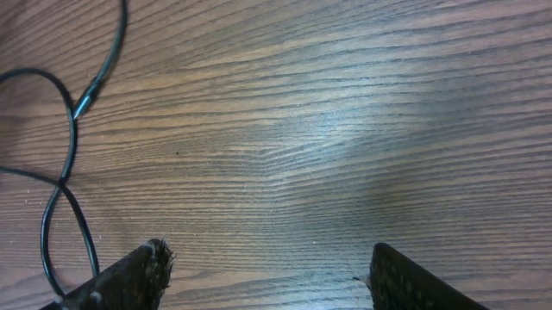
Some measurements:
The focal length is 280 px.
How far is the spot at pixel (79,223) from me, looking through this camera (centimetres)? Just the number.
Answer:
25.6
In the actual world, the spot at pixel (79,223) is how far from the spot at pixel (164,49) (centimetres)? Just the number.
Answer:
17.7
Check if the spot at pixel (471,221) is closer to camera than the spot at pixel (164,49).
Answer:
Yes
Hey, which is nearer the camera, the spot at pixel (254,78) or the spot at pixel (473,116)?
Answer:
spot at pixel (473,116)
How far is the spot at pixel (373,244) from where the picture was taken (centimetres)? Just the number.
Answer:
18.6
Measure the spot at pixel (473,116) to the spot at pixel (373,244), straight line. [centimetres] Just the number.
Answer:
10.1
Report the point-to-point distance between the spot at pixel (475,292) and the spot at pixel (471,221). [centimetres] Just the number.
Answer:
4.4
